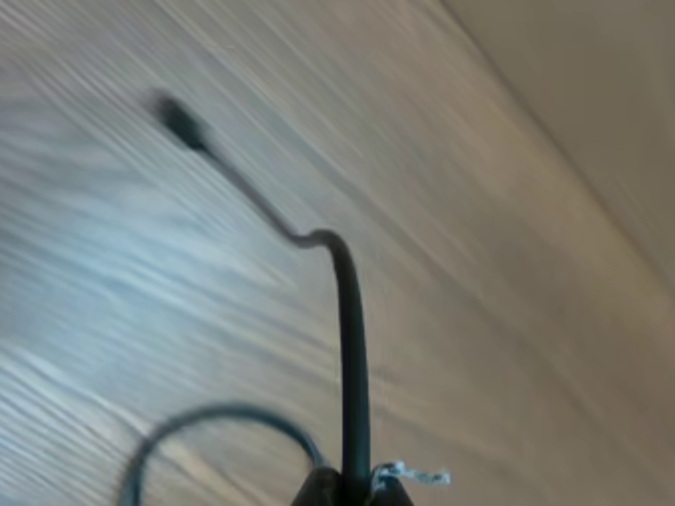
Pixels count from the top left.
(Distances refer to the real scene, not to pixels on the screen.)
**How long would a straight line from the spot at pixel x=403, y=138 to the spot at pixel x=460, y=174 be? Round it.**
Roughly 6 cm in a straight line.

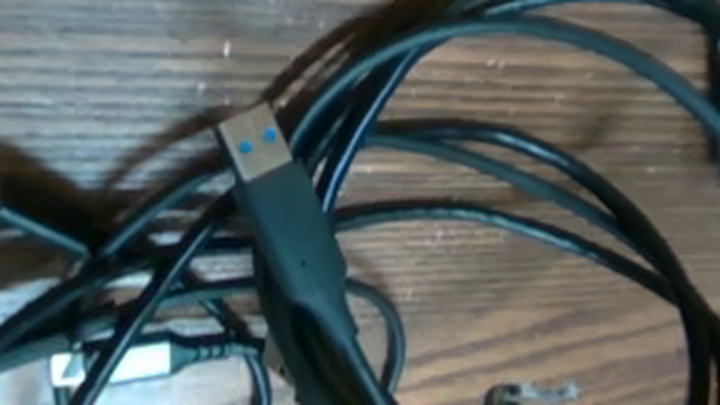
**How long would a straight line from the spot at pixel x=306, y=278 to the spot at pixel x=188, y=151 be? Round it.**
Roughly 4 cm in a straight line.

